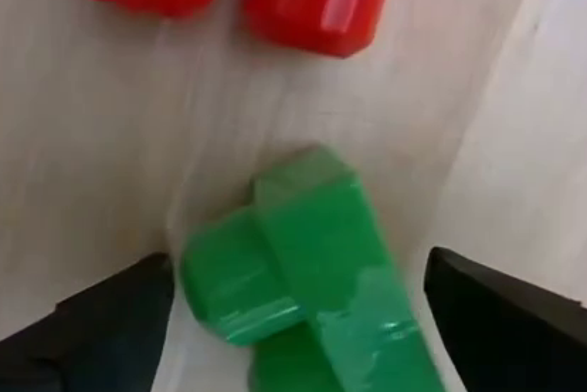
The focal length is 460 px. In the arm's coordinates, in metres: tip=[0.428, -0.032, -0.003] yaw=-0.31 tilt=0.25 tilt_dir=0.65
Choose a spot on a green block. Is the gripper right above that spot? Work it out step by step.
Green block: at (345, 345)
Where the gripper would land: (300, 270)
Offset right in the image ≈ 0.002 m
Offset up in the image ≈ -0.006 m
Image right, in the arm's axes = (cos(yaw), sin(yaw)) = (cos(-0.31), sin(-0.31)) = (0.952, -0.305)
Image up, in the arm's axes = (-sin(yaw), cos(yaw)) = (0.305, 0.952)
Move = offset right × image right + offset up × image up = 0.002 × (0.952, -0.305) + (-0.006) × (0.305, 0.952) = (0.000, -0.006) m
New position = tip + move = (0.428, -0.032) + (0.000, -0.006) = (0.428, -0.038) m
Distance to move = √(0.000² + (-0.006)²) = 0.006 m
Lined up (within 0.02 m)? 0.006 < 0.02, so yes
